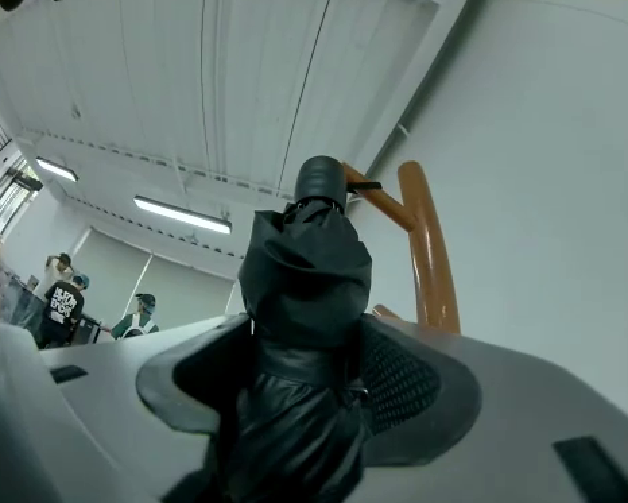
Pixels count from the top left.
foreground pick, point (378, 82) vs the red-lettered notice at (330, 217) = not in view
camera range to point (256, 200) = 192 centimeters
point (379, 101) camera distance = 106 centimeters
